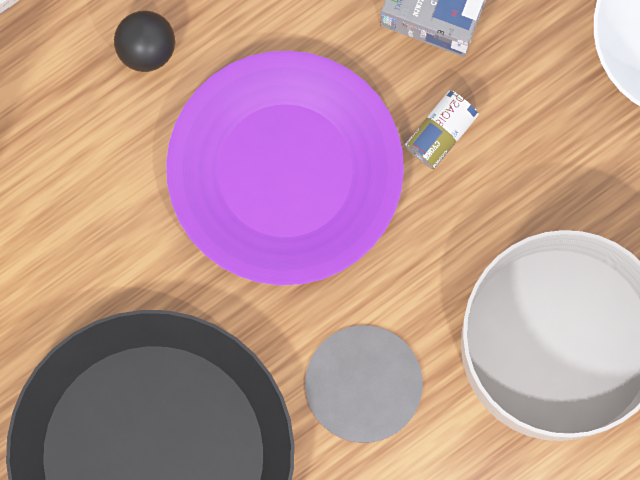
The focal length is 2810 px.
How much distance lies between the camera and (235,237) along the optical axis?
7.838 feet

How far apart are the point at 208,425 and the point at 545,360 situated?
291 mm

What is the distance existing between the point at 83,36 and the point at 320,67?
20.8 cm

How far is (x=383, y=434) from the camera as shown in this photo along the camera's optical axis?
7.785ft

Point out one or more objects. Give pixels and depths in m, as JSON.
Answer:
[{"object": "battery", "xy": [441, 129], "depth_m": 2.377}, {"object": "ball", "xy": [144, 41], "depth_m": 2.368}]

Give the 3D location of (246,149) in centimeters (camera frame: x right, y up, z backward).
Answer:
(-6.3, 7.8, -240.5)

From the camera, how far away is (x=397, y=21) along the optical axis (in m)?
2.377

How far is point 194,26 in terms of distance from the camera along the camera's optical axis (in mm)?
2423

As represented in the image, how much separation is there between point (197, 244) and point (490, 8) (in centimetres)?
32.7

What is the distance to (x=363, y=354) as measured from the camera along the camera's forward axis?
2.382 m

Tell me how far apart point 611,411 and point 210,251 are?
366mm

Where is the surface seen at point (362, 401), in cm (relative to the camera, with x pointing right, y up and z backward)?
(3.6, -13.7, -237.7)

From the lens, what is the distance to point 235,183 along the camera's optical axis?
2401mm

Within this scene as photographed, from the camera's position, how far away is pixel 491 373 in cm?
237.9

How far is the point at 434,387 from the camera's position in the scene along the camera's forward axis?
2.382 m
